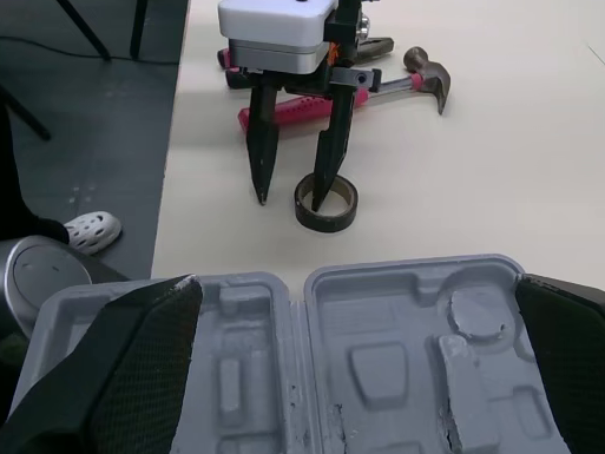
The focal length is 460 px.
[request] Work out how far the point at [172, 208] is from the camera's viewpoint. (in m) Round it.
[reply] Somewhere near 0.29 m.
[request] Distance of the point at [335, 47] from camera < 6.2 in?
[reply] No.
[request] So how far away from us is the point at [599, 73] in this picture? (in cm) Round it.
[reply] Estimated at 41 cm.
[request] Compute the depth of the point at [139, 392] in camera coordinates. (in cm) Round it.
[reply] I'd estimate 7 cm.
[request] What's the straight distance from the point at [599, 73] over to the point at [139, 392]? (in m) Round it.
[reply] The distance is about 0.48 m.
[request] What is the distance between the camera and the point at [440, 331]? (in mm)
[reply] Maybe 229 mm.
